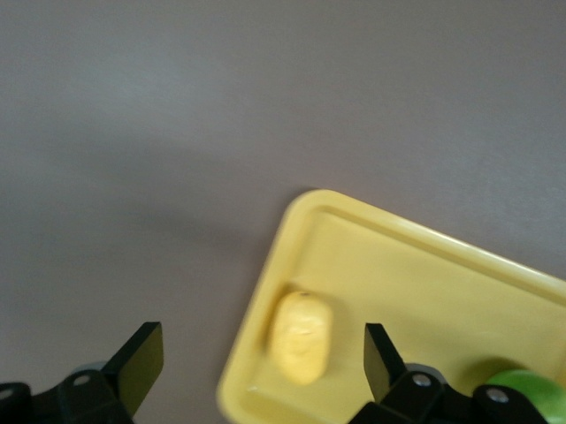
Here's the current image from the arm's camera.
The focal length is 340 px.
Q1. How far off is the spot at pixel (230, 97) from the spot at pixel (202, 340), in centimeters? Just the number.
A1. 25.8

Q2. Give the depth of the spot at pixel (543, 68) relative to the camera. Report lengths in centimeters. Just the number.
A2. 30.1

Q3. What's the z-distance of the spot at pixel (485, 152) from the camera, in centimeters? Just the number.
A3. 31.4

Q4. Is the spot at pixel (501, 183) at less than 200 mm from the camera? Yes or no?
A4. no

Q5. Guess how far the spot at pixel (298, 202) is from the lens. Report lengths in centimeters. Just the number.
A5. 33.0

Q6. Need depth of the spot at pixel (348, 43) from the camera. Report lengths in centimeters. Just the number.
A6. 31.9

